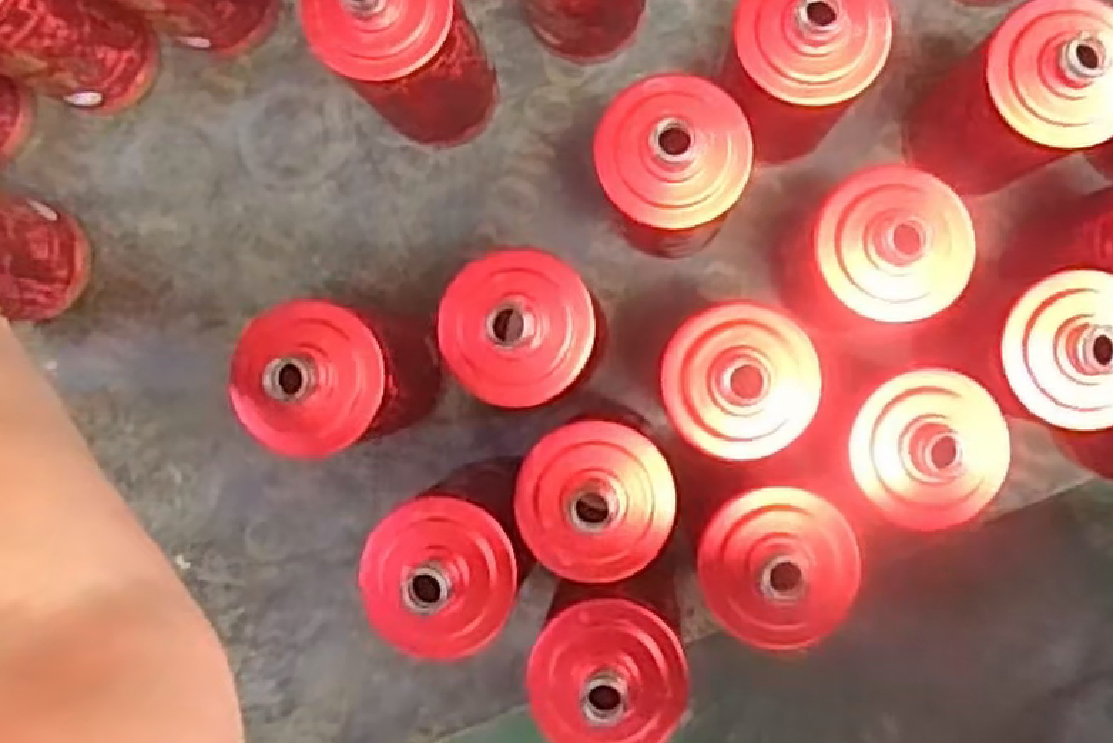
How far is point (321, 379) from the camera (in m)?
0.579
